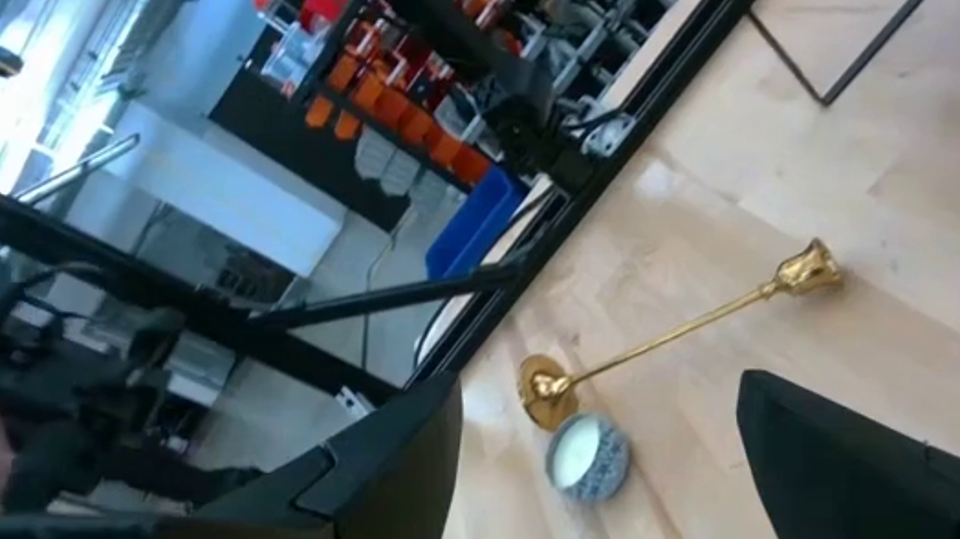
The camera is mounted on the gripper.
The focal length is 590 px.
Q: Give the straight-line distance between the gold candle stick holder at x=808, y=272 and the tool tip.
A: 0.293m, roughly.
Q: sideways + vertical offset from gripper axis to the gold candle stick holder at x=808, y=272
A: Go 0.151m to the right and 0.058m down.
